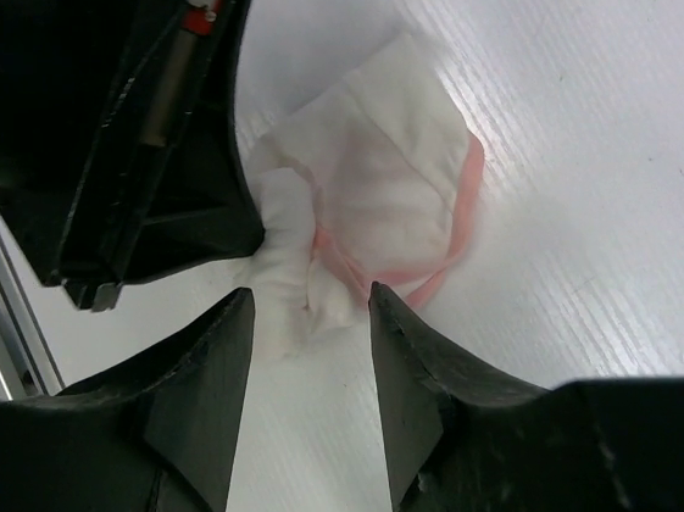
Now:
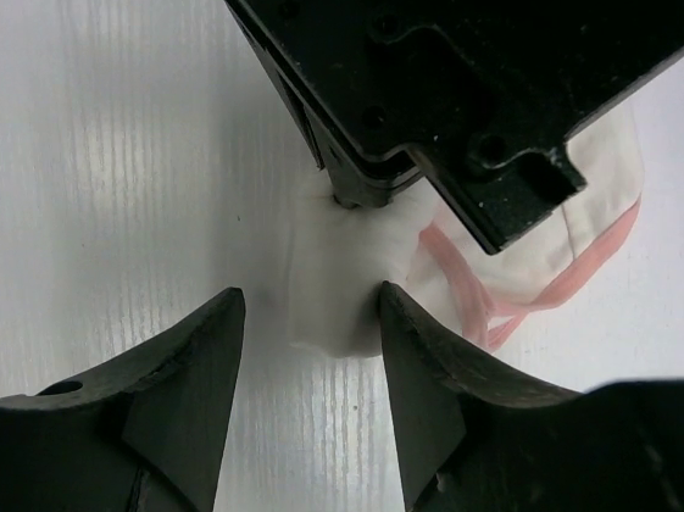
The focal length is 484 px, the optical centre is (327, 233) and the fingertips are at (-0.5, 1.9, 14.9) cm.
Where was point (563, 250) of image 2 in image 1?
[444, 211]
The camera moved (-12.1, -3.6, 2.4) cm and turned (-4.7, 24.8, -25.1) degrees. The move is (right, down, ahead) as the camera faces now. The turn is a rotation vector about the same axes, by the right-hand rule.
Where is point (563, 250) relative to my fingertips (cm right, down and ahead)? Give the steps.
Match in image 1: (444, 211)
Lens distortion: small
Corrected for the turn = (444, 211) rotated by (4.7, -24.8, 25.1) degrees = (245, 178)
Parallax in x = 245 - 563 = -318 px
Pixels from centre = 245 - 327 = -82 px
Depth = (focal length * move right - pixels from centre * move ahead) / parallax = (484 * (-12.1) - (-82) * 2.4) / (-318) = (-5856.4 - (-196.8)) / (-318) = -5659.6 / (-318) = 17.8 cm
Right of the camera = (x - centre x) * depth / focal length = (563 - 327) * 17.8 / 484 = 8.7 cm
Down from the camera = (y - centre y) * depth / focal length = (250 - 233) * 17.8 / 484 = 0.6 cm
Offset = (right, down, depth) - fingertips = (8.7, 0.6, 17.8) - (-0.5, 1.9, 14.9) = (9.2, -1.3, 2.9) cm
Between the fingers? no
